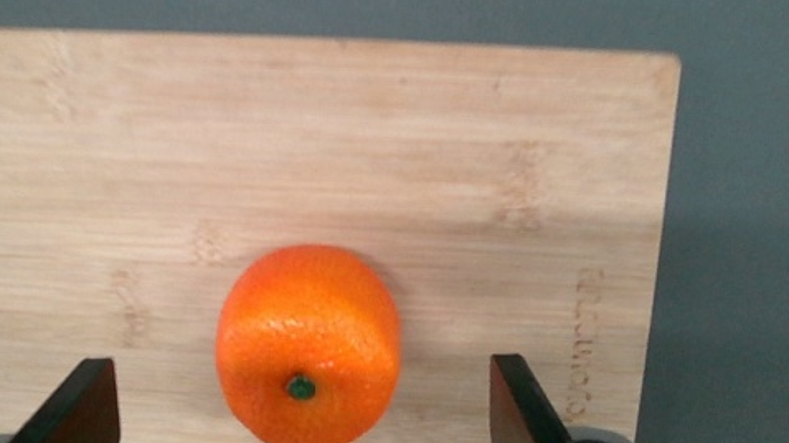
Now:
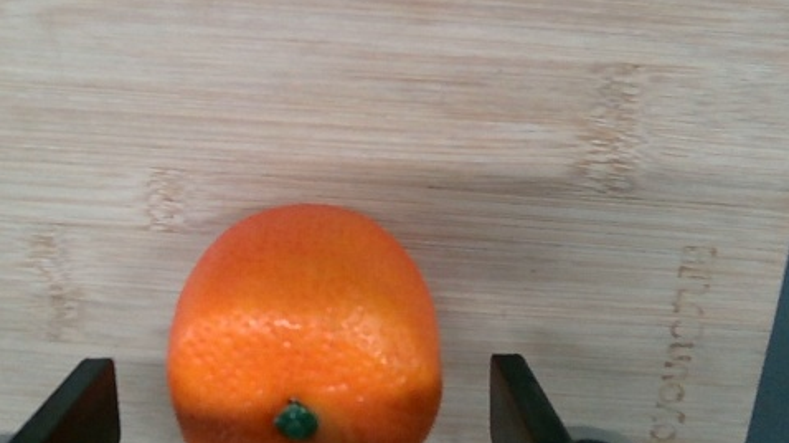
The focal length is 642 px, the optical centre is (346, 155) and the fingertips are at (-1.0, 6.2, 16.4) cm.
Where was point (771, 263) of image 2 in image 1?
[644, 280]
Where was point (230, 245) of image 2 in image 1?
[254, 273]
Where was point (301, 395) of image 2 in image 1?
[304, 369]
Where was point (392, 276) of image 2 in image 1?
[364, 292]
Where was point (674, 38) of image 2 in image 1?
[560, 123]
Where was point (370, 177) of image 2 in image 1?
[352, 224]
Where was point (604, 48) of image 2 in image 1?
[512, 131]
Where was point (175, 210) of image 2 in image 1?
[215, 250]
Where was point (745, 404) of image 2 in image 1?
[634, 385]
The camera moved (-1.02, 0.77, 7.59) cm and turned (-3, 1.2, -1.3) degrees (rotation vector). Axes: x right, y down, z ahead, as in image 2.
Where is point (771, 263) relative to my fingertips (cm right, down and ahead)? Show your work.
In image 1: (644, 280)
Lens distortion: small
With the camera's turn undone = (644, 280) rotated by (3, -1.2, 1.3) degrees = (623, 251)
Disparity in x = 623 - 771 = -148 px
Pixels from centre = 623 - 346 = 277 px
Depth = (focal length * move right - pixels from centre * move ahead) / disparity = (642 * (-1.02) - 277 * 7.59) / (-148) = (-654.84 - 2102.43) / (-148) = -2757.27 / (-148) = 18.6 cm
Right of the camera ~ 12.5 cm
Down from the camera ~ 3.2 cm
From the fingertips = (right, down, depth) - fingertips = (12.5, 3.2, 18.6) - (-1.0, 6.2, 16.4) = (13.5, -3.0, 2.2) cm
Between the fingers? no
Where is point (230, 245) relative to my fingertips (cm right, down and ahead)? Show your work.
In image 1: (254, 273)
Lens distortion: small
With the camera's turn undone = (254, 273) rotated by (3, -1.2, 1.3) degrees = (239, 237)
Disparity in x = 239 - 230 = 9 px, too small to triangulate
Depth by eye ~ 15.5 cm
Right of the camera = (x - centre x) * depth / focal length = (230 - 346) * 15.5 / 642 = -2.8 cm
Down from the camera = (y - centre y) * depth / focal length = (245 - 155) * 15.5 / 642 = 2.2 cm
From the fingertips = (right, down, depth) - fingertips = (-2.8, 2.2, 15.5) - (-1.0, 6.2, 16.4) = (-1.8, -4.0, -0.9) cm
Between the fingers? no
